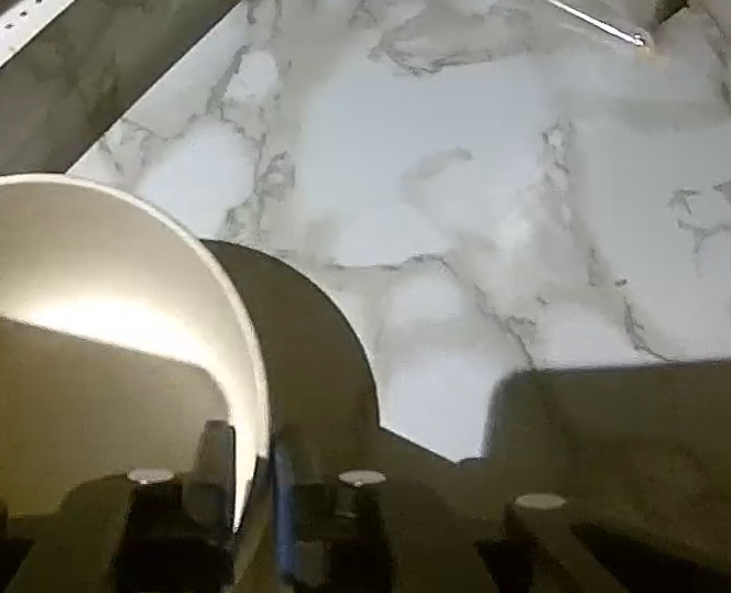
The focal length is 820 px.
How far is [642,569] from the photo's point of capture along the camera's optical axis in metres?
0.079

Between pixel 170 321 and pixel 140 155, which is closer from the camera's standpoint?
pixel 170 321

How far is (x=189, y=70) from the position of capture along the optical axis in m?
0.275

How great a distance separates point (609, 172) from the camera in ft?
0.857

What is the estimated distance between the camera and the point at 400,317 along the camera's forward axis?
235 mm

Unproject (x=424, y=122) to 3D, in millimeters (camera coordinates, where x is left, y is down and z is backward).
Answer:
(-20, -57, -267)

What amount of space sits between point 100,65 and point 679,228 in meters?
0.193

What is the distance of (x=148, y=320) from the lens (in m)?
0.181

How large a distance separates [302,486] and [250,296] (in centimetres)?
13.1

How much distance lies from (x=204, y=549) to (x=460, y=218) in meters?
0.170

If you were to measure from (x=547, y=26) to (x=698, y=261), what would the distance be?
10.6cm

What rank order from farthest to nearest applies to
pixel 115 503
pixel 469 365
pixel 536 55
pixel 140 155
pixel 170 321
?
pixel 536 55 → pixel 140 155 → pixel 469 365 → pixel 170 321 → pixel 115 503

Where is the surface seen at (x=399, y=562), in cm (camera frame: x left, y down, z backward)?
(-0.4, 2.7, -8.0)

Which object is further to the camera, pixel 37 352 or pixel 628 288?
pixel 628 288

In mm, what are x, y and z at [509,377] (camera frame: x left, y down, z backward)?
(-41, 23, -228)

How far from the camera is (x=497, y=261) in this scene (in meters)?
0.245

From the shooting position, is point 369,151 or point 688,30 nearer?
point 369,151

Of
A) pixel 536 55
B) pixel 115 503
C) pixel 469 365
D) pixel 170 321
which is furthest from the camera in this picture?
pixel 536 55

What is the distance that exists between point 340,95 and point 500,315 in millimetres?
94

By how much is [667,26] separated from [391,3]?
0.110 meters

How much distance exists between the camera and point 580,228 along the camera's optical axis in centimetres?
25.1

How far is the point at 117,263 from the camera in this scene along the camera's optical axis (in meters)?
0.174

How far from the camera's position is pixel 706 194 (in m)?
0.259
